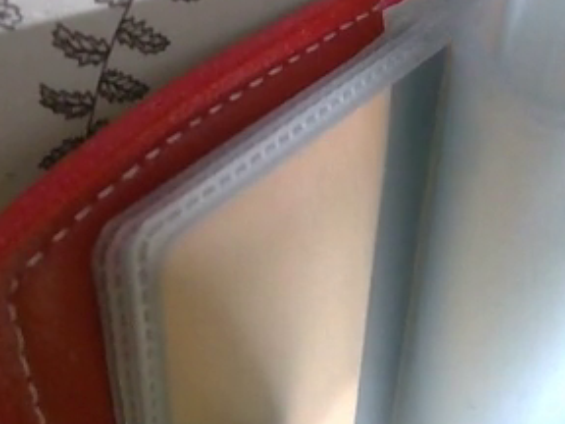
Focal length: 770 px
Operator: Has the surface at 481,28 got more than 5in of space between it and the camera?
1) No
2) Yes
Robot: 1
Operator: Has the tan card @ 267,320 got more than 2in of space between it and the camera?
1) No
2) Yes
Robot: 2
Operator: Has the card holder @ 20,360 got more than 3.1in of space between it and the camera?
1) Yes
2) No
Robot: 2
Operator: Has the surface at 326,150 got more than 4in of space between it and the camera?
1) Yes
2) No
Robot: 2
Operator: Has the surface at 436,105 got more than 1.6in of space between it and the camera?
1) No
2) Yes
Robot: 2
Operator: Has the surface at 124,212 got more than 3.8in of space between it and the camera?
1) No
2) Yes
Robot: 1
